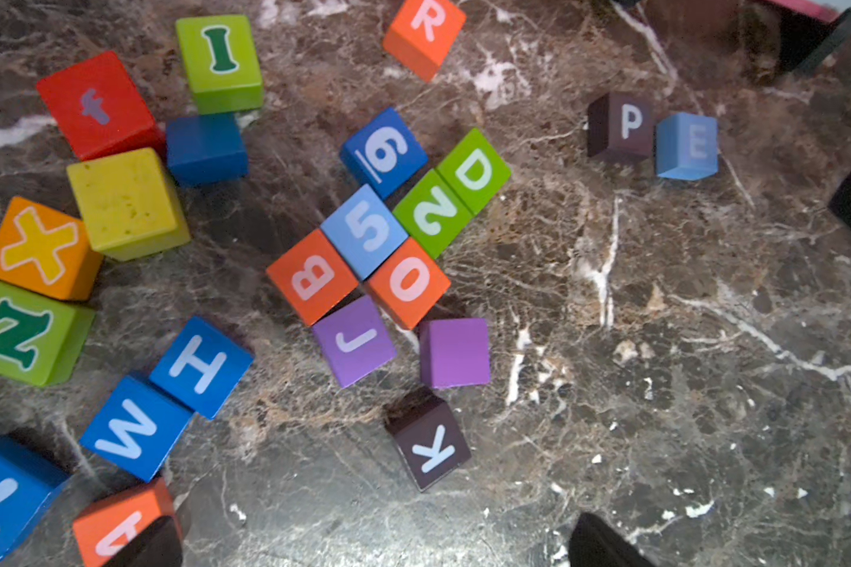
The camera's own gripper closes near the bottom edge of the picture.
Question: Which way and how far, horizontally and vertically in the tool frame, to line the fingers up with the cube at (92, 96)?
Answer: It's 0.100m to the left and 0.087m up.

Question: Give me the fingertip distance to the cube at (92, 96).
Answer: I estimate 0.165m.

